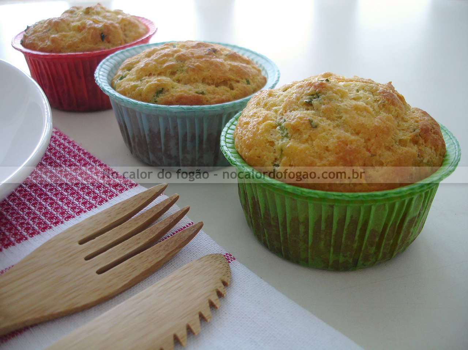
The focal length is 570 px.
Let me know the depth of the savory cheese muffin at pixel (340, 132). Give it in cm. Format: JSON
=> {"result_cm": 17.0}
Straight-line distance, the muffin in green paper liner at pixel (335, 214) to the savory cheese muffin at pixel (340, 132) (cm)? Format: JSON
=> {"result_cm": 2.5}
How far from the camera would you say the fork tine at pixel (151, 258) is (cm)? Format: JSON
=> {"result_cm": 16.8}
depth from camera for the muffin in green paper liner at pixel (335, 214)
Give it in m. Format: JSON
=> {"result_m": 0.163}
